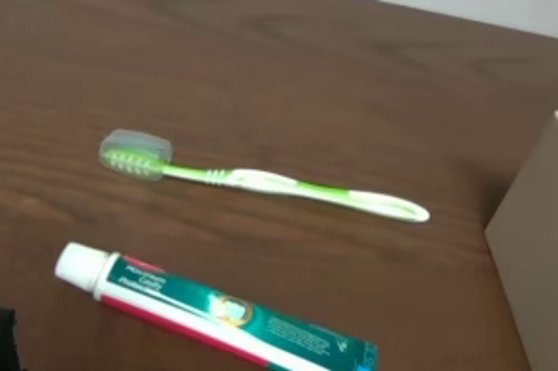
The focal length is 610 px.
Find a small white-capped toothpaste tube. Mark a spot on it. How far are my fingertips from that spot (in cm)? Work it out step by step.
Where the fingertips would meet: at (293, 336), depth ~ 9.5 cm
Small white-capped toothpaste tube: at (328, 360), depth ~ 25.8 cm
Ahead = object depth - fingertip depth = 25.8 - 9.5 = 16.3 cm
Right of the fingertips ~ 1.3 cm
Down from the fingertips ~ 6.8 cm
Distance = sqrt(ahead**2 + right**2 + down**2) = sqrt(16.3**2 + 1.3**2 + 6.8**2) = 17.7 cm
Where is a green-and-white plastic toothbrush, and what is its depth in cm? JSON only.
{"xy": [136, 153], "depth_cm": 33.3}
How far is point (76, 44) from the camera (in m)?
0.43
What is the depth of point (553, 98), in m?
0.54
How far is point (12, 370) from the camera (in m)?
0.09
